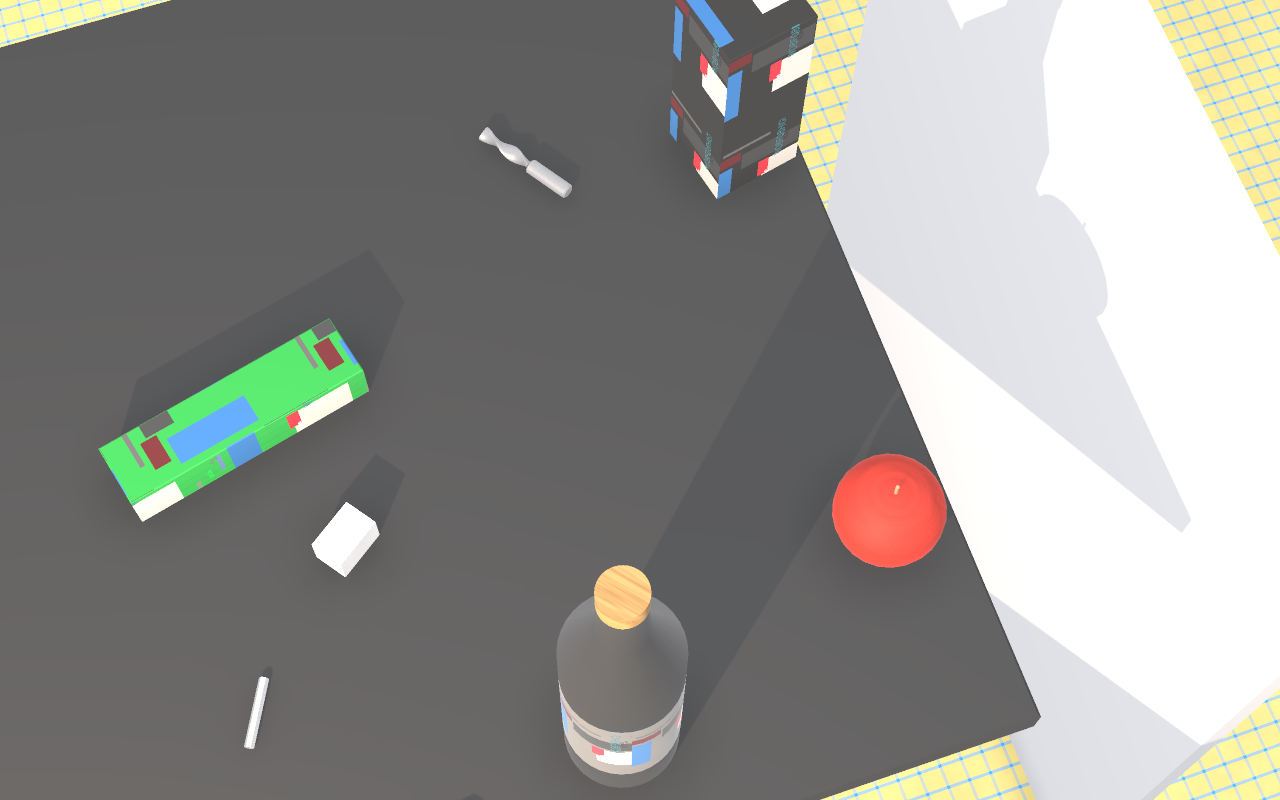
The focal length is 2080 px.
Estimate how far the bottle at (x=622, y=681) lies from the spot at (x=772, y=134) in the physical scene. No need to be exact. 48 centimeters
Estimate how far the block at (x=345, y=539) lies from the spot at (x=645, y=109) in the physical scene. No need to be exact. 40 centimeters
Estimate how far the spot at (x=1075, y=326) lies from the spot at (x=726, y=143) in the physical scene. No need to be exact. 39 centimeters
